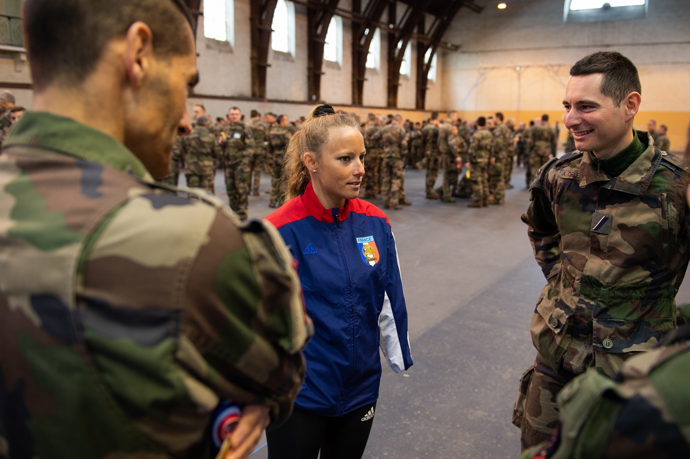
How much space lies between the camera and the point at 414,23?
22.5m

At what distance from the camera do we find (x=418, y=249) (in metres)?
6.79

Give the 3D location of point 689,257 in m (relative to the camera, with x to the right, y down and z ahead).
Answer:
(1.24, 0.10, 1.80)

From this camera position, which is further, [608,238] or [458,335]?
[458,335]

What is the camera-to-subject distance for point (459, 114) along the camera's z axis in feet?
89.1

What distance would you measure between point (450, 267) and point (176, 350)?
5.44 meters

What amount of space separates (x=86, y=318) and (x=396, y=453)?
2.25m

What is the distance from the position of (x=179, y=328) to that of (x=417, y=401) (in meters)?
2.61

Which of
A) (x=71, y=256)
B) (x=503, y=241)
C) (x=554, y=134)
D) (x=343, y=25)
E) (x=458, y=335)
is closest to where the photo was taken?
(x=71, y=256)

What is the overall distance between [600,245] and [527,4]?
2592 cm

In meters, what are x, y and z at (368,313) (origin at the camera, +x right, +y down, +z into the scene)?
(0.09, 0.31, 1.85)

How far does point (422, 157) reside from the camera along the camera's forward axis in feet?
57.9

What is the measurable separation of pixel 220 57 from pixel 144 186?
1595cm

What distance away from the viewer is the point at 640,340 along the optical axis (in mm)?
1748

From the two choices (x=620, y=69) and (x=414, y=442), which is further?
(x=414, y=442)

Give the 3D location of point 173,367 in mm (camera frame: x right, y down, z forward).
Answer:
(-244, 197, 731)

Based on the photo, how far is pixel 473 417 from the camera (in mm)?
2929

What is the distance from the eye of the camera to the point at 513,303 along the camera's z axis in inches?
188

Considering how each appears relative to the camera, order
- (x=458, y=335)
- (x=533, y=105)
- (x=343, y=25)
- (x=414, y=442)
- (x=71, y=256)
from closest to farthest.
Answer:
(x=71, y=256)
(x=414, y=442)
(x=458, y=335)
(x=343, y=25)
(x=533, y=105)

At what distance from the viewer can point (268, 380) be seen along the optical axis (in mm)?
846

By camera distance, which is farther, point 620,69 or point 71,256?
point 620,69

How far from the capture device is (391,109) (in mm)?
23271

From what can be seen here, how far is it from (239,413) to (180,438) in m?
0.11
